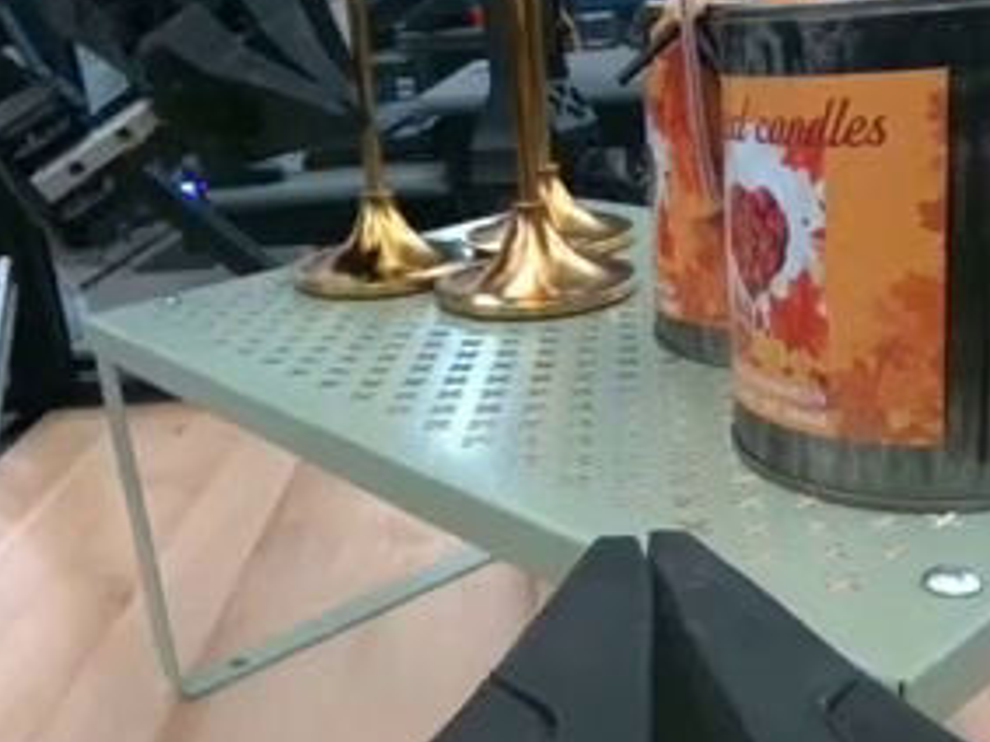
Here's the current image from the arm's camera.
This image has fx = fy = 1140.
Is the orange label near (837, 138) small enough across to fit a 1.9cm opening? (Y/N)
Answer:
N
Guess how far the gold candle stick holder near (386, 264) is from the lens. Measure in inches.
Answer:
I'd estimate 15.5in.
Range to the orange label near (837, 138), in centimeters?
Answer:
It's about 17.1cm away.
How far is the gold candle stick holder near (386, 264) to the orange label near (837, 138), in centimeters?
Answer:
Close to 24.4cm.
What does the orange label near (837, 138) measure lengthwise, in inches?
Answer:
2.3in end to end.
